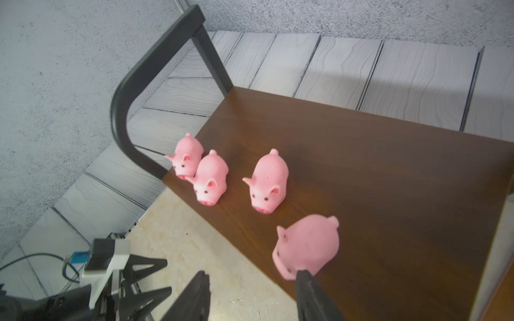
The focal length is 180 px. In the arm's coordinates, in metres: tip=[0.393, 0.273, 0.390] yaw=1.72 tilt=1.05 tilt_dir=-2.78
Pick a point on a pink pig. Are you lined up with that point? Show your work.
Pink pig: at (307, 243)
Where the gripper would land if lowered straight down: (280, 275)
Gap right in the image ~ 0.023 m
Gap up in the image ~ 0.017 m
Image right, in the arm's axes = (cos(yaw), sin(yaw)) = (cos(1.72), sin(1.72)) = (-0.149, 0.989)
Image up, in the arm's axes = (-sin(yaw), cos(yaw)) = (-0.989, -0.149)
Move = gap right * image right + gap up * image up = 0.023 * (-0.149, 0.989) + 0.017 * (-0.989, -0.149) = (-0.020, 0.020) m
New position = tip + move = (0.393, 0.273) + (-0.020, 0.020) = (0.373, 0.293) m
Distance to move = sqrt((-0.020)**2 + 0.020**2) = 0.028 m
Lined up (within 0.02 m)? 0.028 >= 0.02, so no
